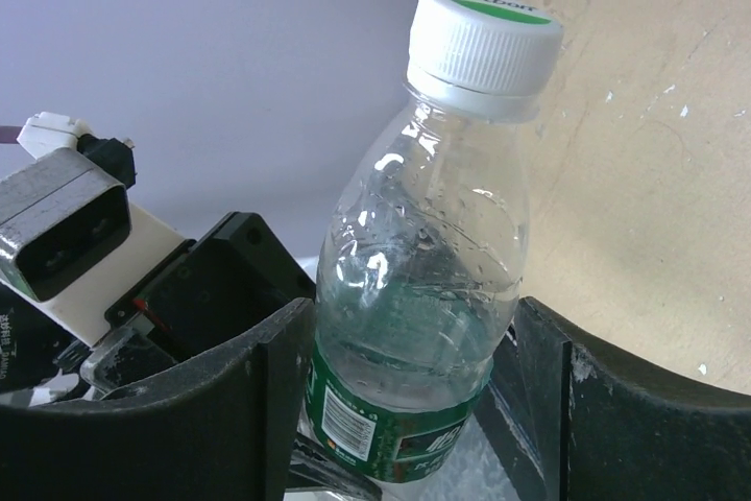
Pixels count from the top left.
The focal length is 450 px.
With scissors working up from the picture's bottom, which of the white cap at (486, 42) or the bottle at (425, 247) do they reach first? the bottle
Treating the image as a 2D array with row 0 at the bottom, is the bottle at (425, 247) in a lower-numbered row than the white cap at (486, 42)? yes
